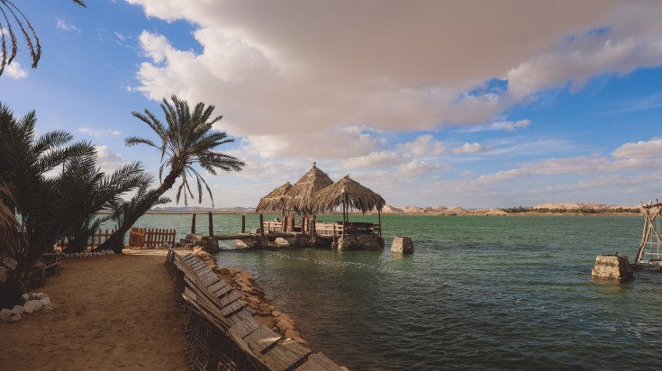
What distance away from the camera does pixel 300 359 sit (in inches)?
171

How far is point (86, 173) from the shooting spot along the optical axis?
9.03 metres

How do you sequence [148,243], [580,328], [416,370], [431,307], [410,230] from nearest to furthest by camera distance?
[416,370]
[580,328]
[431,307]
[148,243]
[410,230]

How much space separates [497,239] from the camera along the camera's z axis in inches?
1500

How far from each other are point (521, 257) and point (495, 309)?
46.7ft

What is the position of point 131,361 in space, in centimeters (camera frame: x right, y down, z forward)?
(-299, 264, 514)

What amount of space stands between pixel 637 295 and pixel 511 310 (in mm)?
5786

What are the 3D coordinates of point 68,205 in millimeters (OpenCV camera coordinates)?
(-6332, 490, 8289)

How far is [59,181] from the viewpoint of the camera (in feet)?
28.1

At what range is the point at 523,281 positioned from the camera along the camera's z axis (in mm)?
14828

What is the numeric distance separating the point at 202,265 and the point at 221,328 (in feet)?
22.3

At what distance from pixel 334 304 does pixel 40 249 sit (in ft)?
24.9

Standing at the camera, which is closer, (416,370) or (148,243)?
(416,370)

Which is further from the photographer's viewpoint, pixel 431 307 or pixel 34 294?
pixel 431 307

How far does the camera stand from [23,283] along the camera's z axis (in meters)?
7.43

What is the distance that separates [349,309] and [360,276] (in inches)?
196

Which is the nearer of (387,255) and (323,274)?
(323,274)

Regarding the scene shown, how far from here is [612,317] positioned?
9.75 meters

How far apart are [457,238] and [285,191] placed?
20896 millimetres

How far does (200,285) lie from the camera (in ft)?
22.4

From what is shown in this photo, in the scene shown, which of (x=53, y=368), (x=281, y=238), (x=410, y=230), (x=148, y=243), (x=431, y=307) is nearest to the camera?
(x=53, y=368)

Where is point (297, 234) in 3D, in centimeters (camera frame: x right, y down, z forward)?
(-267, 393, 2750)

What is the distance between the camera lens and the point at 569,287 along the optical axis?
1360 cm
